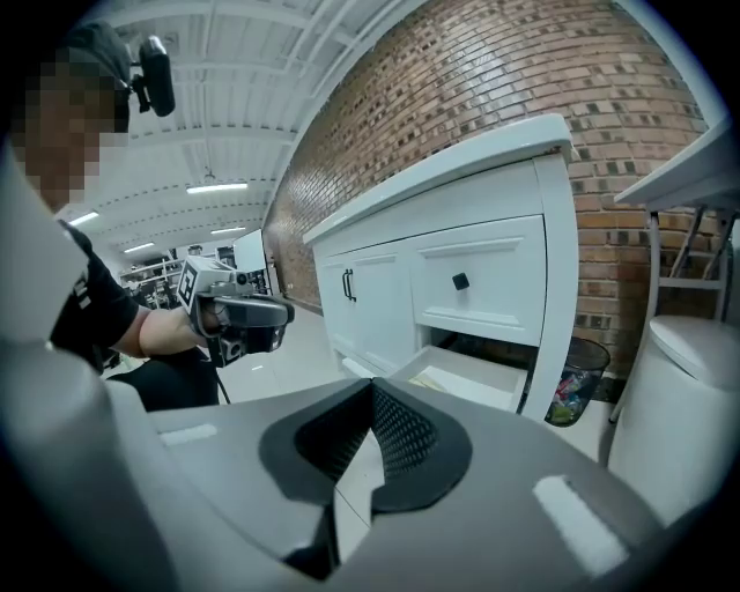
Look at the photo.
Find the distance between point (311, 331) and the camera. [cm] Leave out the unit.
172.5

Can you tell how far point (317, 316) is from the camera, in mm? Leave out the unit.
2293

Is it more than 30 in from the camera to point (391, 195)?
No

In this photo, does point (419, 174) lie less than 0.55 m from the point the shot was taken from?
Yes

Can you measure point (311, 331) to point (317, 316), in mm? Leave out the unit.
586

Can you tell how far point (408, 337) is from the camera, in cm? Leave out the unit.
48.7

